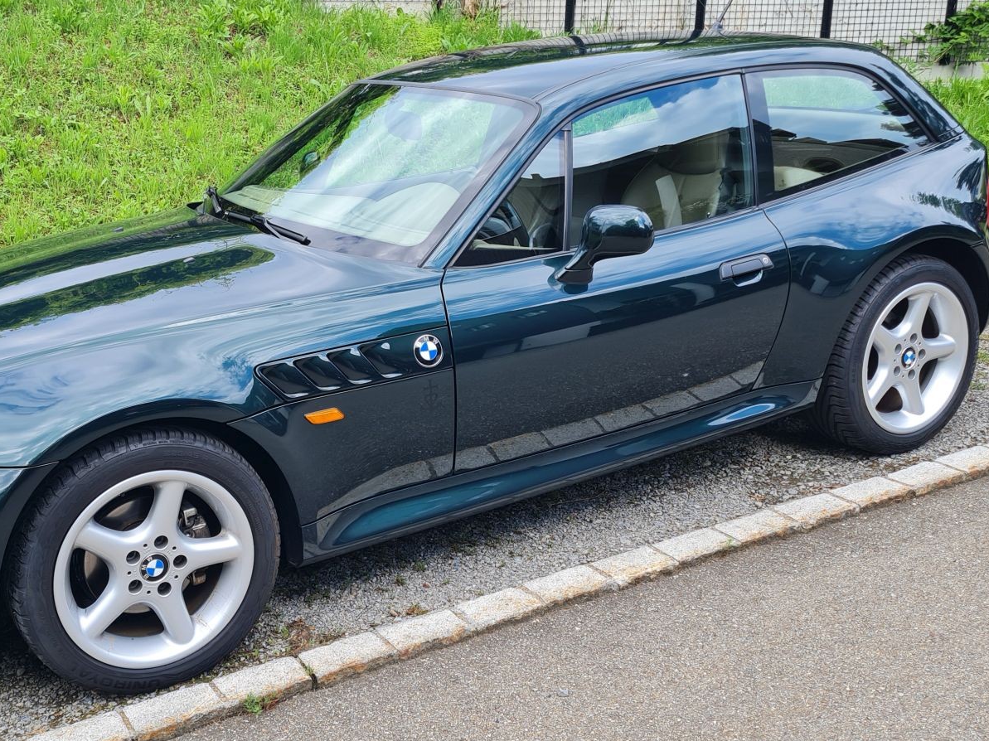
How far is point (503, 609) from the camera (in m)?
3.43
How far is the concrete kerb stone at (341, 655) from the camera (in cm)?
320.5
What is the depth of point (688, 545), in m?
3.76
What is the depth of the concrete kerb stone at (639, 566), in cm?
364.1
